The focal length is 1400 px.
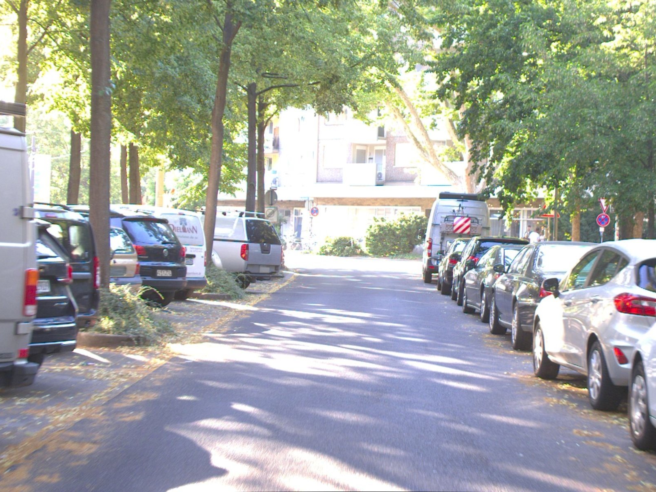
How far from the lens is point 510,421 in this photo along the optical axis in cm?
1106

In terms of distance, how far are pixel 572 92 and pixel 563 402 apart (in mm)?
18805

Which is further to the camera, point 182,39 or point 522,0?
point 522,0

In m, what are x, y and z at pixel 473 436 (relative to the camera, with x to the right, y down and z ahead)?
(1.06, 1.37, 10.23)

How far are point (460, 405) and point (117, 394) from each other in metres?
3.01

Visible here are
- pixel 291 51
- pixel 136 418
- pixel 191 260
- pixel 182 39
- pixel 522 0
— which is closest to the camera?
pixel 136 418

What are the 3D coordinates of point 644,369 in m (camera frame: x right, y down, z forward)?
(2.28, 0.88, 10.06)

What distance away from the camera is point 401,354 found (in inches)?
653

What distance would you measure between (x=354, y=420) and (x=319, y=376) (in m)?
3.06

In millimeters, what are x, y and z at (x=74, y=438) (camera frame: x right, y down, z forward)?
(-1772, 1332, 9835)

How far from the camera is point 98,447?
940cm

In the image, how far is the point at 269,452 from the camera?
931 cm

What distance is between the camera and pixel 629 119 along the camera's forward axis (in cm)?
2912

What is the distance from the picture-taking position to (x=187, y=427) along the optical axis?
1044 centimetres

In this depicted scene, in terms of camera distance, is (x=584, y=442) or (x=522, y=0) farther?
(x=522, y=0)

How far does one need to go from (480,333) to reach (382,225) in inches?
2218

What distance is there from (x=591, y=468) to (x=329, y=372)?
5614 millimetres

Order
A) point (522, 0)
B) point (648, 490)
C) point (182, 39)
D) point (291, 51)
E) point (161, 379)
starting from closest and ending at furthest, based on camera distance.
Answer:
point (648, 490) < point (161, 379) < point (182, 39) < point (522, 0) < point (291, 51)

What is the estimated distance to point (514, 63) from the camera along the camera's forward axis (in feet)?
117

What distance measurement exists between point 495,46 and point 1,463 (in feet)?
98.1

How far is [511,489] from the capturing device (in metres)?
8.14

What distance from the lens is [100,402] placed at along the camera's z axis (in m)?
11.9
